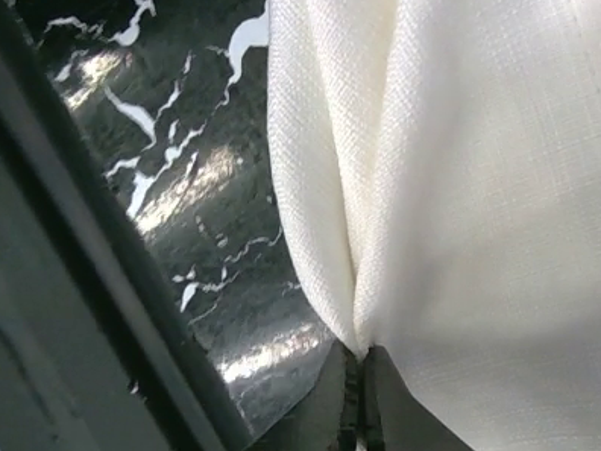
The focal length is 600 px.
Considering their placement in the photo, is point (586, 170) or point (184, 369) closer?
point (586, 170)

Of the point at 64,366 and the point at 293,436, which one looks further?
the point at 64,366

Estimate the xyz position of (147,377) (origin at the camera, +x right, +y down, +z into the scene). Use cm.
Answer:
(-5.7, 5.7, 22.6)

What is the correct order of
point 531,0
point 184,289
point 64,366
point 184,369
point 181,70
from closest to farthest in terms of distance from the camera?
point 531,0, point 181,70, point 184,289, point 184,369, point 64,366

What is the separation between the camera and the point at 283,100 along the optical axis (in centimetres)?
12.9

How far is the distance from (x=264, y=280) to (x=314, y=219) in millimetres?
52

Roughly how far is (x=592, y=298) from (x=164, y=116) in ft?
0.420

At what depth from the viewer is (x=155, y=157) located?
18.9 centimetres

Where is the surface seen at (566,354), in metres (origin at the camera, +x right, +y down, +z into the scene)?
(0.059, 0.028, 0.124)

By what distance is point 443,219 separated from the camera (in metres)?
0.126

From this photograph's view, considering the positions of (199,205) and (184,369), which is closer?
(199,205)

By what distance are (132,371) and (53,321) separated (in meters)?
0.040

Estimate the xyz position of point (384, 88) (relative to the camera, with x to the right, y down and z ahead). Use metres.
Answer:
(0.018, -0.028, 0.124)

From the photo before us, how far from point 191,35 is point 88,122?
0.053 metres

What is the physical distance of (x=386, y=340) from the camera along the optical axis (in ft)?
0.438

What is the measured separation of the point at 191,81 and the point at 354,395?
0.348ft

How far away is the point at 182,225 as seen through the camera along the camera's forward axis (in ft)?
0.624

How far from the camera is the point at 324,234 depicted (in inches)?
5.15

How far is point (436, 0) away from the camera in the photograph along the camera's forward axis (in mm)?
114

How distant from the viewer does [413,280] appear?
0.129 metres

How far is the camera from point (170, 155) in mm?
185

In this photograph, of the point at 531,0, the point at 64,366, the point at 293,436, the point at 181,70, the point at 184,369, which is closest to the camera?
the point at 293,436

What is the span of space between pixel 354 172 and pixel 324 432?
0.060 meters
